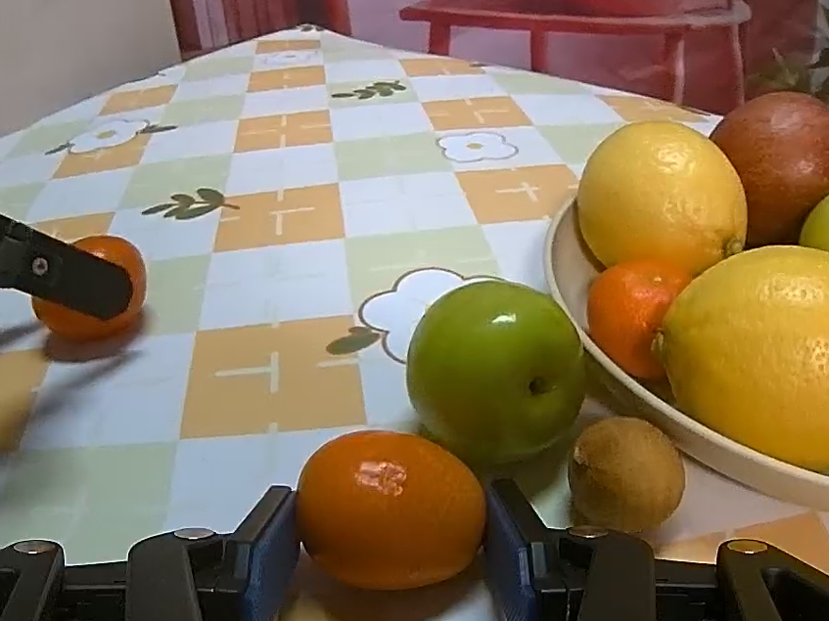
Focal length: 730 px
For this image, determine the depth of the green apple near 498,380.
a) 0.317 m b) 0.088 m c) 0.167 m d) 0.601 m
c) 0.167 m
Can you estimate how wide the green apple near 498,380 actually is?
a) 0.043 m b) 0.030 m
a) 0.043 m
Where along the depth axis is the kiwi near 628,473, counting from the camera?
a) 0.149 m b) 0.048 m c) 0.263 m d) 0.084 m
a) 0.149 m
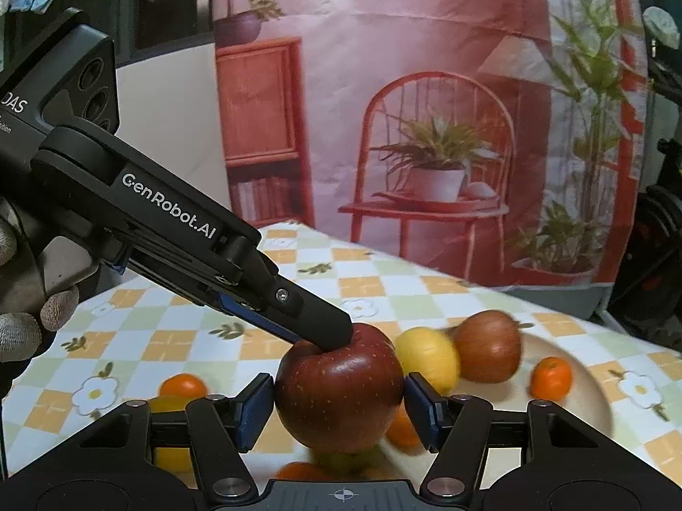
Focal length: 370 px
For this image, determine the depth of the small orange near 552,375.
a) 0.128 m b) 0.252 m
b) 0.252 m
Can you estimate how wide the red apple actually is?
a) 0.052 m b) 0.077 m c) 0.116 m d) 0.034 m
a) 0.052 m
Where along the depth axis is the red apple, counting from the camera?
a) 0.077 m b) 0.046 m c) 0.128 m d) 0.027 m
c) 0.128 m
